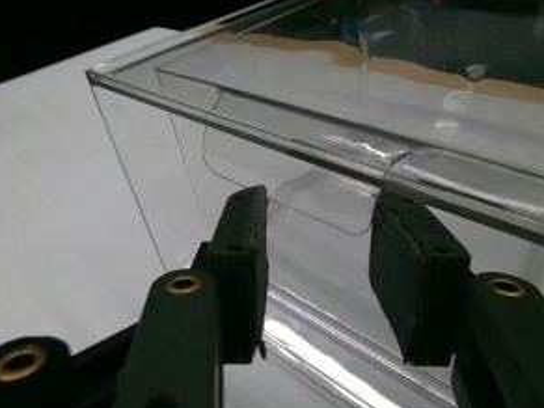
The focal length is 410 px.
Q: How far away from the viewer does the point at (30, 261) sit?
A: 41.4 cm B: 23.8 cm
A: B
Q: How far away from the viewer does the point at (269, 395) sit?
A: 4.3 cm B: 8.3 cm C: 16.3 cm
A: C
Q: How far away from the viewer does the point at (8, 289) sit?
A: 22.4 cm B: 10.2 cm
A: A
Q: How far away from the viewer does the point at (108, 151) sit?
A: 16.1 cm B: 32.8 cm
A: B
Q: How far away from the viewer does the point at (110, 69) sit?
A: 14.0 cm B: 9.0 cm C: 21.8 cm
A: A
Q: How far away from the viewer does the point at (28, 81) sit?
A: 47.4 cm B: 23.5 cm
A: A
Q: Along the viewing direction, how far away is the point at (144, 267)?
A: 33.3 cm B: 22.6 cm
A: B
